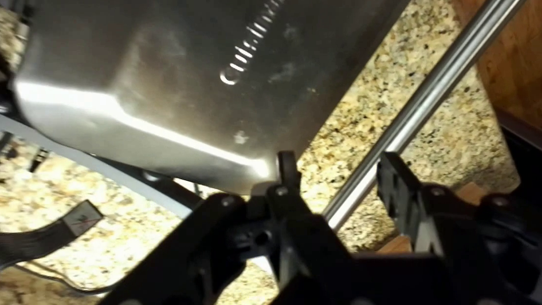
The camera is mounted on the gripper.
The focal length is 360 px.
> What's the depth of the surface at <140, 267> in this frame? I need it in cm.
9.0 cm
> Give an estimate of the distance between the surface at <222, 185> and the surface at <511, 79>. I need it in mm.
1865 mm
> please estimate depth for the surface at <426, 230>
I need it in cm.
10.9 cm
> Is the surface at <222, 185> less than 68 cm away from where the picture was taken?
yes
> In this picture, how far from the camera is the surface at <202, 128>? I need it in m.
0.258 m
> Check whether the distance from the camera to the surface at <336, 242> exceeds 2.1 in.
yes
